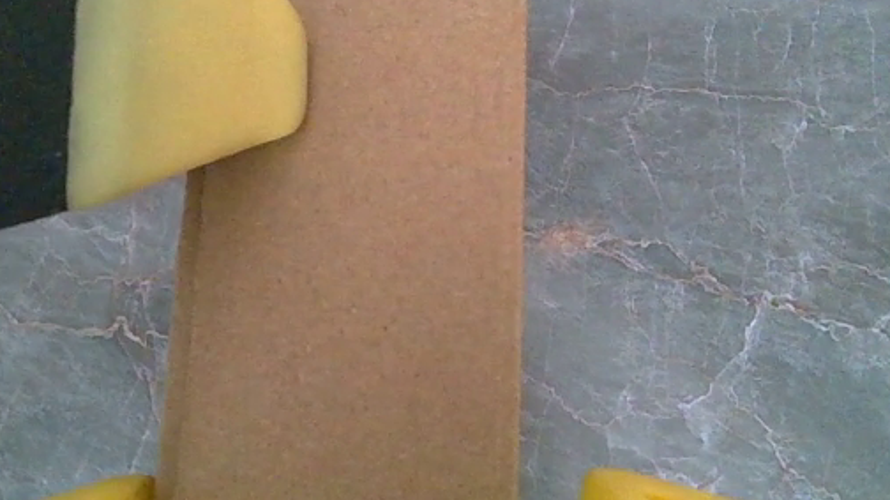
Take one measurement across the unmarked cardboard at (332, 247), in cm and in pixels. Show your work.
Actual size ≈ 4.4 cm
Opposite edges: (182, 244), (519, 252)
Size in the image = √((519 − 182)² + (252 − 244)²) = 337 px
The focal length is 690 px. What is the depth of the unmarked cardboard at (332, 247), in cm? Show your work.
Distance = focal length × actual size ÷ size in the image = 690 × 4.4 ÷ 337 = 9.0 cm
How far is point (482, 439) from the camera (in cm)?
8.2
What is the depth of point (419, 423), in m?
0.083
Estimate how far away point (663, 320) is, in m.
0.214
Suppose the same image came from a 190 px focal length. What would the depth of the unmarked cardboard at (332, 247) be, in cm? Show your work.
Distance = focal length × actual size ÷ size in the image = 190 × 4.4 ÷ 337 = 2.5 cm
